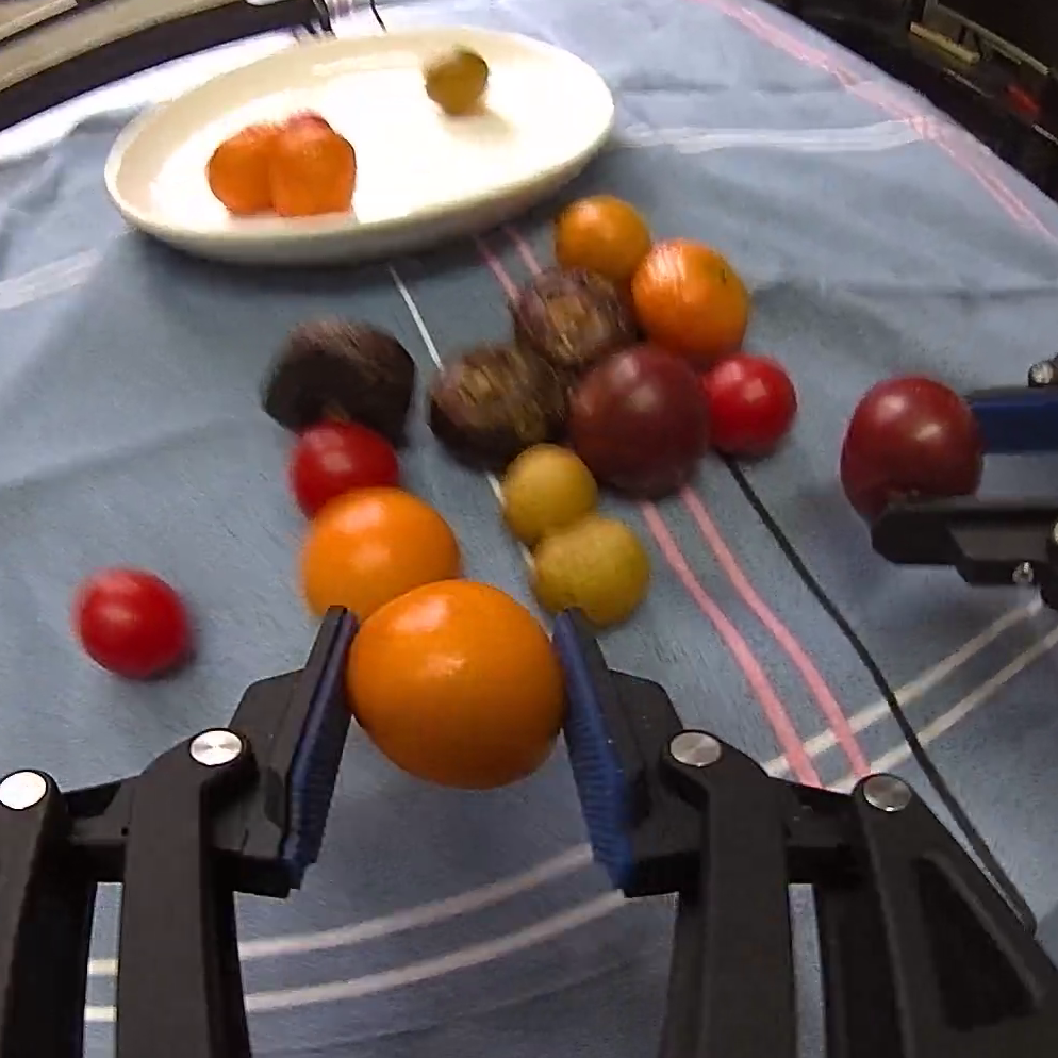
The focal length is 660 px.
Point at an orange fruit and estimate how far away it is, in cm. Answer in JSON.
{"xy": [452, 679], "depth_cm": 9.4}
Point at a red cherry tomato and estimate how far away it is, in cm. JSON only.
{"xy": [128, 617], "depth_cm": 14.7}
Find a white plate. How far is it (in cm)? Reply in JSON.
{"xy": [435, 175], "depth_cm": 28.7}
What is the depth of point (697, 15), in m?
0.457
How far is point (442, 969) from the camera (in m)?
0.112
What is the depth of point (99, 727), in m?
0.150
